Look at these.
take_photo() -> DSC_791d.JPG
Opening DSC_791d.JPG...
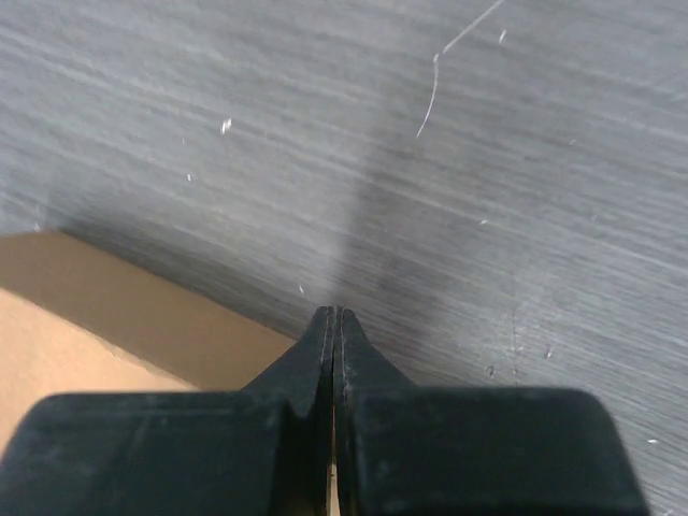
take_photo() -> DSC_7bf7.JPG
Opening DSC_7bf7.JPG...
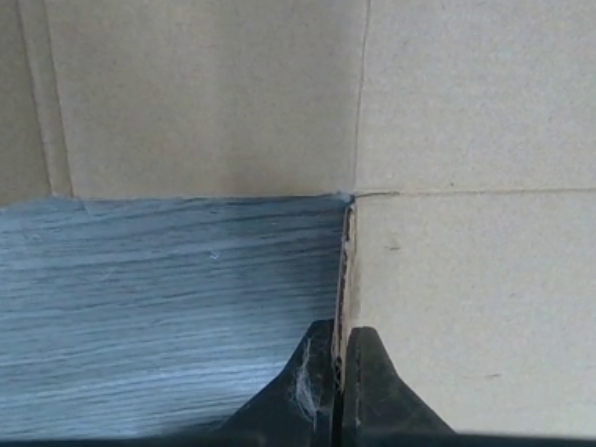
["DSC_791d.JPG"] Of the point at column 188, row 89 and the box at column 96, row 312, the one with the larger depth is the point at column 188, row 89.
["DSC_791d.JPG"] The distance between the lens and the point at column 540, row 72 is 15 centimeters.
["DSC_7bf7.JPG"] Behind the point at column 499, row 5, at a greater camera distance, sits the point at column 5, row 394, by 2 centimeters.
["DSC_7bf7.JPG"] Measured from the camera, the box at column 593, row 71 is 14 centimeters away.
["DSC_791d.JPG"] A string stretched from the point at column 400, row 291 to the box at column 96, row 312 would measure 12 centimeters.
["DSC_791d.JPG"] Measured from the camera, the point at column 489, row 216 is 16 centimeters away.
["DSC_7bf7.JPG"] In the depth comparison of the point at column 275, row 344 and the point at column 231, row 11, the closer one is the point at column 231, row 11.
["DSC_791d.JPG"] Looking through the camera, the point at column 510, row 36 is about 15 centimeters away.
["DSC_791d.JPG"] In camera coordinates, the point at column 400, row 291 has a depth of 18 centimeters.
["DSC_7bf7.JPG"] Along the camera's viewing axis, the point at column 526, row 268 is 16 centimeters out.
